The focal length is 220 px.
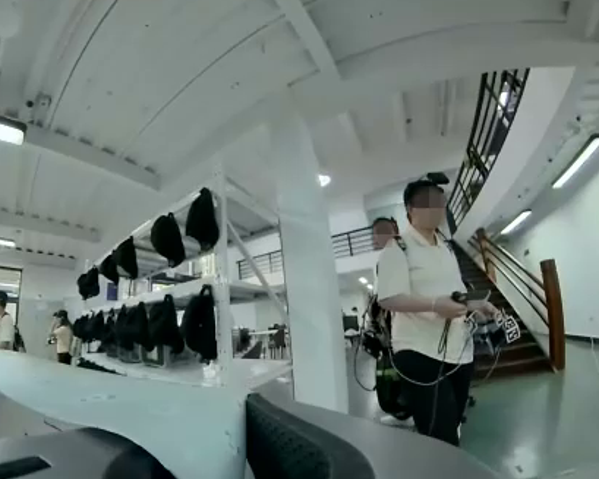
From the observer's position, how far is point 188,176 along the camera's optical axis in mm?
1877

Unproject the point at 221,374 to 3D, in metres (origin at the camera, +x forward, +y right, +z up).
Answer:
(0.628, -0.252, -0.452)

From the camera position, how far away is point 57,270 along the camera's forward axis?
9.196ft

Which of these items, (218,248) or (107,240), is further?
(107,240)

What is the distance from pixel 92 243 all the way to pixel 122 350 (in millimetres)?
2812

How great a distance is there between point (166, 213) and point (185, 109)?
1.06m

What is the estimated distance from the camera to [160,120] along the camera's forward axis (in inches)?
60.05

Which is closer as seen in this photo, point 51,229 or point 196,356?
point 196,356

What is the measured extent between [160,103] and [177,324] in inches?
63.69

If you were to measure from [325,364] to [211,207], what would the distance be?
0.87m

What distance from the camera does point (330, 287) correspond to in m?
1.11

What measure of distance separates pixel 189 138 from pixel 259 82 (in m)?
0.77

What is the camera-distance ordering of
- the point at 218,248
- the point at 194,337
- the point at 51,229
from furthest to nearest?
the point at 51,229
the point at 218,248
the point at 194,337

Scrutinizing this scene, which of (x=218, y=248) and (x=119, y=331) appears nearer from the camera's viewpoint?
(x=218, y=248)

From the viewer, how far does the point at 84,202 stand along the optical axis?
79.20 inches

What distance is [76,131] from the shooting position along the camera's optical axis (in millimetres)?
1241

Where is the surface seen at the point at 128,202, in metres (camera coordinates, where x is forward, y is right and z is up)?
(2.281, -2.065, 0.548)

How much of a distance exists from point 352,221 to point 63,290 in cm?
748.1

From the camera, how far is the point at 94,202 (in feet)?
6.82

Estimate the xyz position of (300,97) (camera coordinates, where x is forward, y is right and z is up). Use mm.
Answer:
(1526, 41, 1012)

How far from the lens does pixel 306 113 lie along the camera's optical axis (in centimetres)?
153.2

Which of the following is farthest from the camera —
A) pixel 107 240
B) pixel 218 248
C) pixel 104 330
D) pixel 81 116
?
pixel 107 240

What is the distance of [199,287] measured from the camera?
76.7cm
